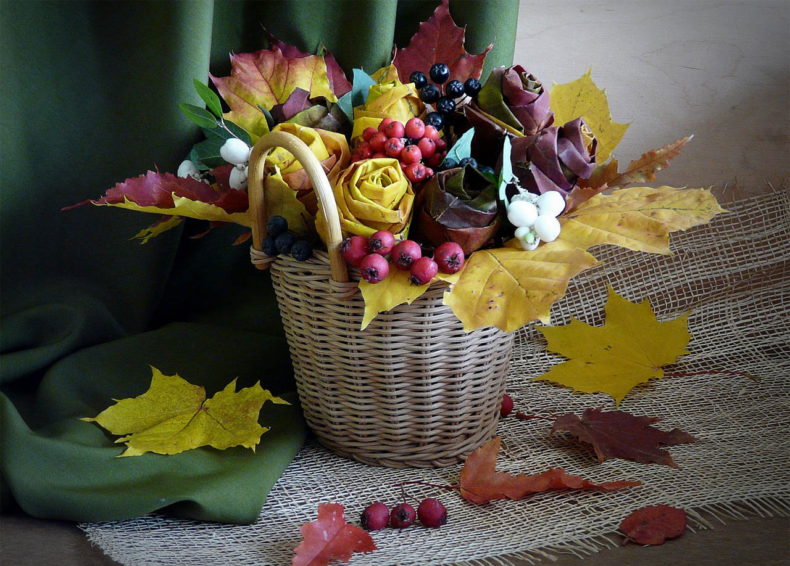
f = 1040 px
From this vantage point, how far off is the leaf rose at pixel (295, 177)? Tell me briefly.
Looks like 0.52 m.
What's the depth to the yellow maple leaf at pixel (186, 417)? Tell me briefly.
Roughly 0.56 m from the viewpoint.
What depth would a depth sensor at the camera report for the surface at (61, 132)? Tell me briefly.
About 0.66 m from the camera.
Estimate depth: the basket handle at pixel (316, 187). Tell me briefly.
About 0.49 m from the camera.
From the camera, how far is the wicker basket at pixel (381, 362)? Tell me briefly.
I'd estimate 0.52 m.
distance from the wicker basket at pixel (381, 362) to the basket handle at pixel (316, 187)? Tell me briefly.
It comes to 0.10 m.
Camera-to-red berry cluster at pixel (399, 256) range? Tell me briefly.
It's about 0.48 m away.
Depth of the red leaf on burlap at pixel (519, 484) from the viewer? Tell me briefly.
0.52 m from the camera.
